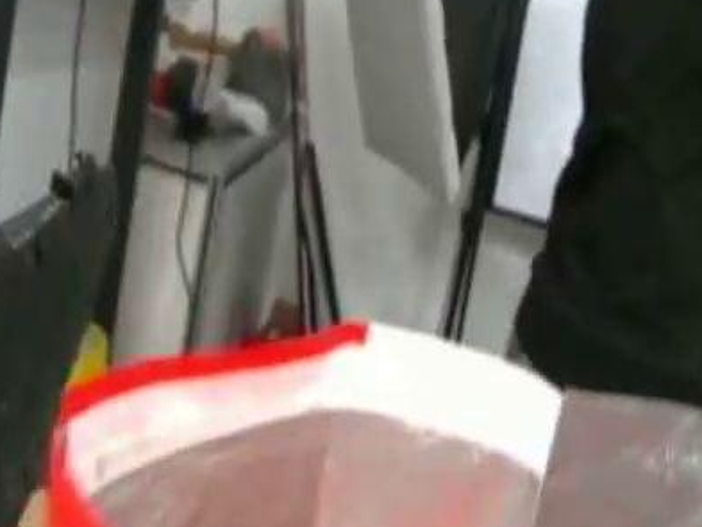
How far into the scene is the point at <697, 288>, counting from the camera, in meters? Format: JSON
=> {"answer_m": 0.898}
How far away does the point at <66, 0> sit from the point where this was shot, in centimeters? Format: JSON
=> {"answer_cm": 122.4}
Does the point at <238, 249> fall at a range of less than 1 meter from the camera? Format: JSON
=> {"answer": false}
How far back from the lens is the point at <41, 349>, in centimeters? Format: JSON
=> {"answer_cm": 10.5}
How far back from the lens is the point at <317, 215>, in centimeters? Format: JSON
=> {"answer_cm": 259.4}
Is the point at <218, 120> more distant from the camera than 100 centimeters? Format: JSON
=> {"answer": true}
